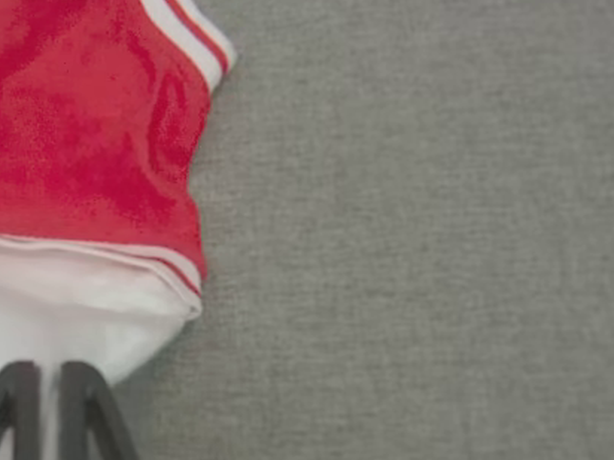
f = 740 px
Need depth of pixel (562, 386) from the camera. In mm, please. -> 215 mm
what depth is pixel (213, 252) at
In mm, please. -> 212 mm
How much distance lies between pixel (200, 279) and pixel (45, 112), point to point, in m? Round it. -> 0.07 m
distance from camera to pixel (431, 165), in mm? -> 232 mm
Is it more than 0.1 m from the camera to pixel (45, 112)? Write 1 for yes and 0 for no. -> 1
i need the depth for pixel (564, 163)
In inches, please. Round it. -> 9 in
